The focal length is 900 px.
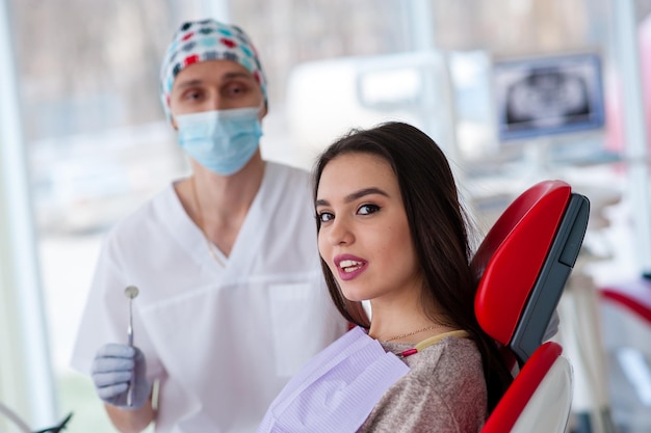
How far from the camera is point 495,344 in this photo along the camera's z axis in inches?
50.1

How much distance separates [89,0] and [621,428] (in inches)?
98.6

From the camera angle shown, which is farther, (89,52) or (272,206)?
(89,52)

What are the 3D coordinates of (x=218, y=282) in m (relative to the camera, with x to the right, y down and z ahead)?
(-0.20, 0.13, 1.68)

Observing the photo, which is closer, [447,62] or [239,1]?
[447,62]

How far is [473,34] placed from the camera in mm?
3967

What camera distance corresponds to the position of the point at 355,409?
1.21 m

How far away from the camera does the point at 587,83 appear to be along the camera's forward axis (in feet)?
10.3

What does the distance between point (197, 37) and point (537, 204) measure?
78 cm

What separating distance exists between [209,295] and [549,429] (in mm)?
756

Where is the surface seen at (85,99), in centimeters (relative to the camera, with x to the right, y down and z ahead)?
(-93, -45, 346)

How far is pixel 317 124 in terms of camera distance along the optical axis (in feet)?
10.8

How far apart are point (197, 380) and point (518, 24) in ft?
9.33

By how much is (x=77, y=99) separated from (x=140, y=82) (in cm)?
25

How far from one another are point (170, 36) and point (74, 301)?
3.65ft

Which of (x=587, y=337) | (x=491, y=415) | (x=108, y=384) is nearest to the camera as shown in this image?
(x=491, y=415)

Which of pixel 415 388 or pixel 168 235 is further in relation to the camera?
pixel 168 235

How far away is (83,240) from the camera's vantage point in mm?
3570

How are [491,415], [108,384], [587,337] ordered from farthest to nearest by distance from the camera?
[587,337] > [108,384] > [491,415]

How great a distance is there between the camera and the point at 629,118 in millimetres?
4078

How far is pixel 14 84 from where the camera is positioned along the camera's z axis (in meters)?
3.14

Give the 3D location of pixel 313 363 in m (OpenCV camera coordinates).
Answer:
(-0.02, 0.23, 1.38)

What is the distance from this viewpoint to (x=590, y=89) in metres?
3.13
